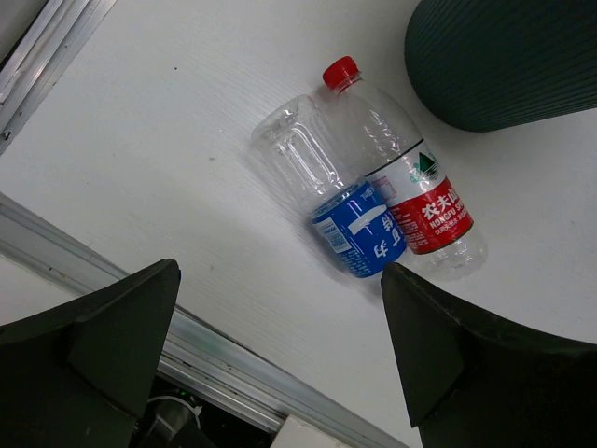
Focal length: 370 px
How far do you reckon point 440,47 is from point 176,15 in cm?
roughly 24.3 cm
How far do you reckon point 581,114 is from point 587,153 in cm?
roughly 4.4 cm
How far do you reckon point 442,349 is from point 358,263 in cm?
roughly 23.0 cm
please estimate depth for point 587,153
(in cm)
roughly 40.6 cm
What's the depth to point 440,47 in cm?
roughly 30.4 cm
Tell me the distance from the viewpoint to point 176,15. (in cm)
roughly 34.4 cm
